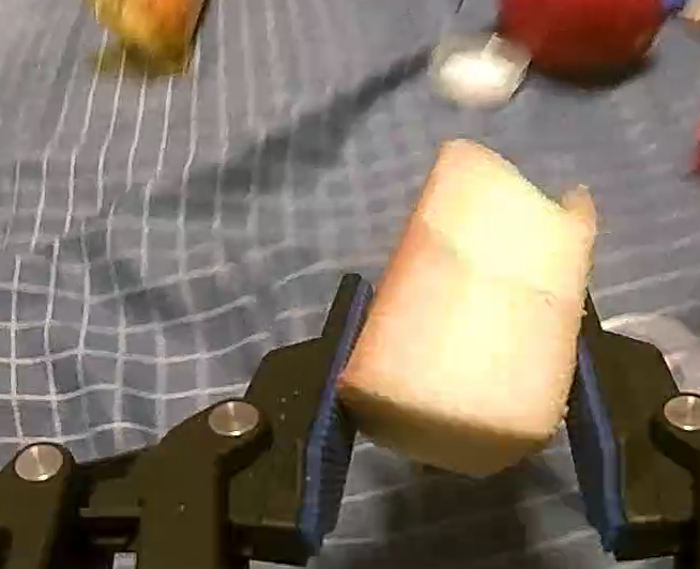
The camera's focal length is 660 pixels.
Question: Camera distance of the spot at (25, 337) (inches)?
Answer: about 7.5 inches

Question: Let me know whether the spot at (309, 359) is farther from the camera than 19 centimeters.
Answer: nope

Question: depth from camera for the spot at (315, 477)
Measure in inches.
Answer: about 3.1 inches

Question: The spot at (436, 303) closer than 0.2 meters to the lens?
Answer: yep

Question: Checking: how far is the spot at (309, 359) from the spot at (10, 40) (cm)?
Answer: about 30.5 centimeters

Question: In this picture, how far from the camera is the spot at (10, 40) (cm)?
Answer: about 30.3 centimeters

